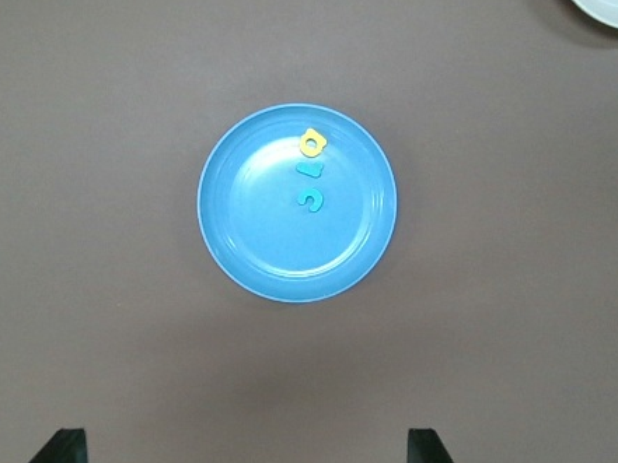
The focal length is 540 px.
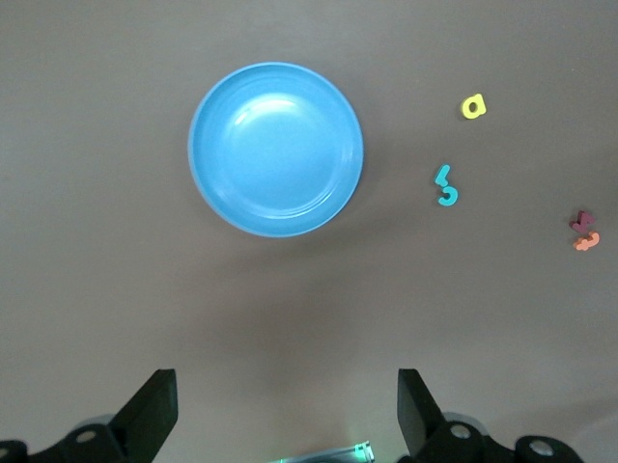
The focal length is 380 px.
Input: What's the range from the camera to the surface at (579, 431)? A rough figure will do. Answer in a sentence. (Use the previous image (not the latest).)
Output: The camera is 60 cm from the surface at (579, 431).
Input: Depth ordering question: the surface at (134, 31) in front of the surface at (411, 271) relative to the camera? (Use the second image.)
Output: Yep
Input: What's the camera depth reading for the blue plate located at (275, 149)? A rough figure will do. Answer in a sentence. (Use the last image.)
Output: The camera is 44 cm from the blue plate located at (275, 149).
